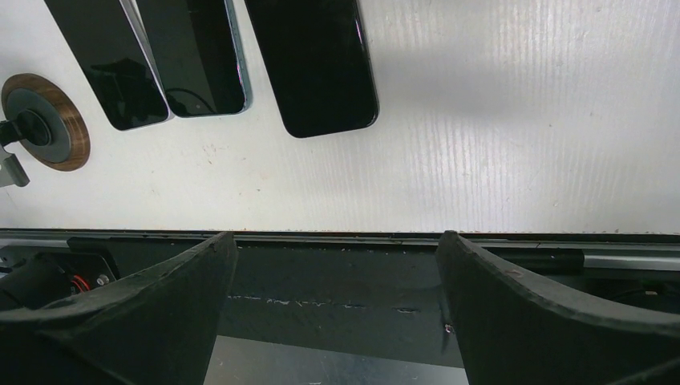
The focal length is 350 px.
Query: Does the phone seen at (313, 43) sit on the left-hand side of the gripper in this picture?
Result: Yep
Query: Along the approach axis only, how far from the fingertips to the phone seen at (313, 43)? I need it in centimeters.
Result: 13.8 centimetres
